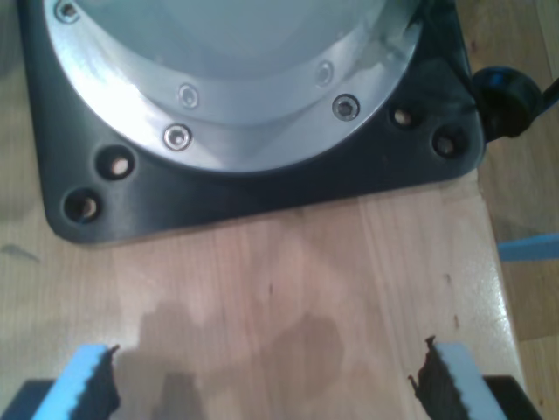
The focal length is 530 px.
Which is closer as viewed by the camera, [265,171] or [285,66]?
[285,66]

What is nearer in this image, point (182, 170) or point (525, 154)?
point (182, 170)

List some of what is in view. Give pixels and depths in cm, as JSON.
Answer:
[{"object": "black base plate", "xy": [261, 197], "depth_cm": 16.4}]

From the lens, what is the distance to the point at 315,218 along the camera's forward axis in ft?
0.593

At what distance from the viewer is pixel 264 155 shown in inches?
6.32

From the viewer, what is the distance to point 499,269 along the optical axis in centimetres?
18.0

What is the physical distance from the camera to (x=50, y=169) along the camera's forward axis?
0.575 feet

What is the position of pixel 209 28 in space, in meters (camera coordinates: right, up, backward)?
(-0.011, 0.029, -0.085)

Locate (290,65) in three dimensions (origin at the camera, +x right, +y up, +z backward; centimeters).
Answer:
(0.2, 2.8, -10.1)

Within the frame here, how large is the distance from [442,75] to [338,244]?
0.064 metres

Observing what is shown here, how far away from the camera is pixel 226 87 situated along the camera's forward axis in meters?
0.110

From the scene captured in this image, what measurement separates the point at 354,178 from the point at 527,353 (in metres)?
0.909

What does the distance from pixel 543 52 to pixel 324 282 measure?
1069mm

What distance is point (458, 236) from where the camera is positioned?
0.594ft

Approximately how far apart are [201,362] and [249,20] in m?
0.123

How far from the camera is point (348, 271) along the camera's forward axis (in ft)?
0.588

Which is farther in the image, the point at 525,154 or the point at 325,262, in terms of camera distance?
the point at 525,154

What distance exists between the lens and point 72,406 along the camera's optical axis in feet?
0.340
